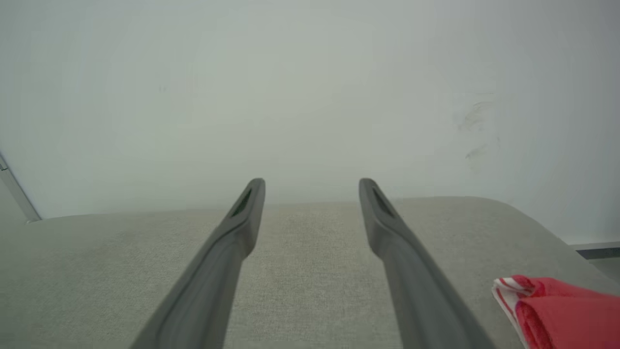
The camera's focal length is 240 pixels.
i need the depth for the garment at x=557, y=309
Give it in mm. 187 millimeters.
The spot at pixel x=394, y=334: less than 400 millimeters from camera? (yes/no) Yes.
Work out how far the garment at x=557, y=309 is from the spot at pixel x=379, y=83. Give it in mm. 474 millimeters.
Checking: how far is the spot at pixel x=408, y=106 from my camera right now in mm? 548 millimeters.
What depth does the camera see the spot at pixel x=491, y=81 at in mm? 511 millimeters.
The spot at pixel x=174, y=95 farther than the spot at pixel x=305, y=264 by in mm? 277 millimeters.
